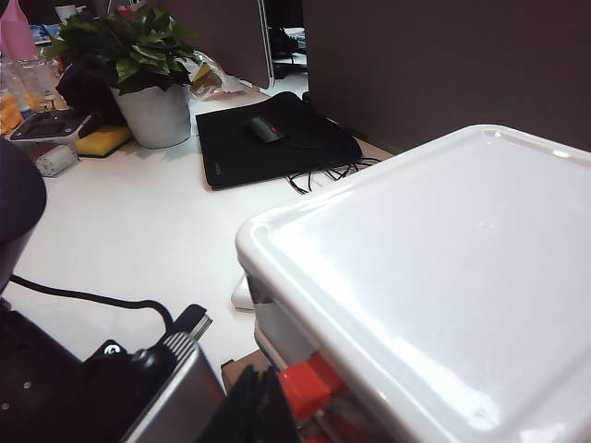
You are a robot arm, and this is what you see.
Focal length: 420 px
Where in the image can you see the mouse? (268, 129)
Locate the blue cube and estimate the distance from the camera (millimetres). Not in this picture.
